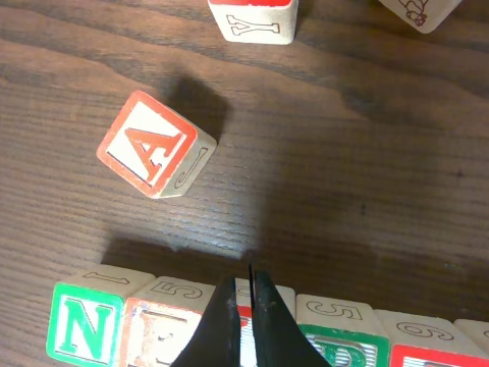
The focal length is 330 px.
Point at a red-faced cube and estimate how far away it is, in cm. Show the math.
Location: (255, 20)
Opposite edges: (217, 22), (295, 22)
Size in the image = 295 - 217 = 78 px
Actual size ≈ 3.0 cm
Distance from the camera = focal length * actual size / size in the image = 330 * 3.0 / 78 = 12.7 cm
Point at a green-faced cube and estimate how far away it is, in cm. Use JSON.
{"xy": [340, 326], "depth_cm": 10.9}
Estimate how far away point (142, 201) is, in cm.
15.1
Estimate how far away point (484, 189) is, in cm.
12.7
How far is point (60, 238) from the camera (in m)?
0.158
